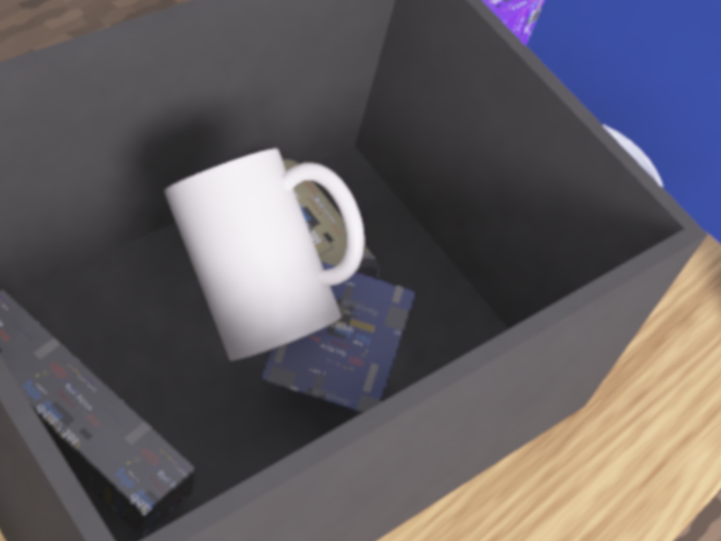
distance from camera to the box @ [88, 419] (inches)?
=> 29.4
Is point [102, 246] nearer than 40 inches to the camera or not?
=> Yep
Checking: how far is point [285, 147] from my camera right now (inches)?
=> 35.7
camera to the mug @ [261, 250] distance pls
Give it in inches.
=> 27.5
